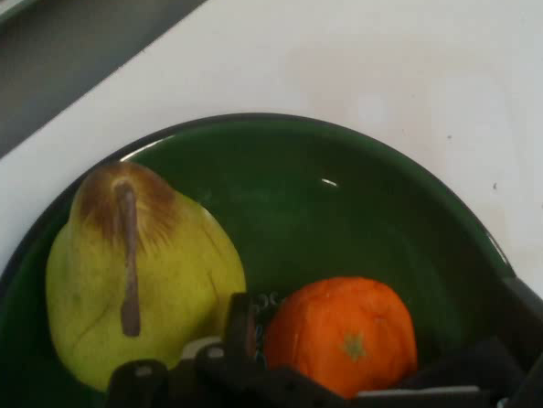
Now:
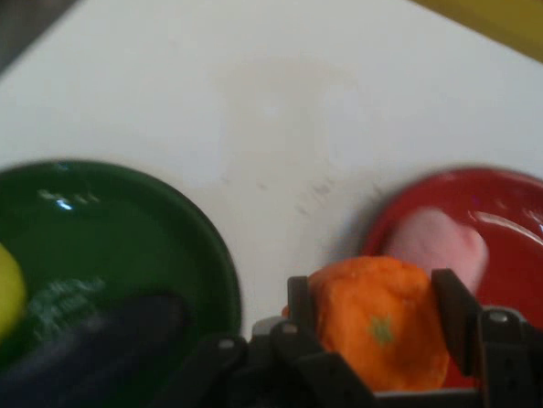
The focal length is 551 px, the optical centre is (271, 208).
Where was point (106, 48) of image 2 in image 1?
out of view
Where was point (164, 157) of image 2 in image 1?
[419, 146]
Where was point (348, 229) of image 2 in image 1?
out of view
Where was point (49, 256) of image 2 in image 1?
[264, 256]
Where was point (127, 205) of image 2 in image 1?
[374, 204]
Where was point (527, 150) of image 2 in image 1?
out of view
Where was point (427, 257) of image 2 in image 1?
out of view
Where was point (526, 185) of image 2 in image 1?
out of view
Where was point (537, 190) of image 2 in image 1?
out of view
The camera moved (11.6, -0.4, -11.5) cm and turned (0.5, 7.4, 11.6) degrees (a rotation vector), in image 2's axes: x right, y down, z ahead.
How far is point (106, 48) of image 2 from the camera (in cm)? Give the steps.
Match in image 1: out of view, so can't triangulate
Depth ≈ 46.2 cm
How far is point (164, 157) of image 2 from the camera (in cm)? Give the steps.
Match in image 1: (419, 146)
Lens distortion: small
Without the rotation = (419, 146) rotated by (-0.5, -7.4, -11.6) degrees = (331, 132)
Parallax in x = 331 − 164 = 167 px
Pixels from centre = 331 − 271 = 60 px
Depth = (focal length × move right − pixels from centre × move ahead) / parallax = (551 × 11.6 − 60 × (-11.5)) / 167 = (6391.6 − (-690)) / 167 = 7081.6 / 167 = 42.4 cm
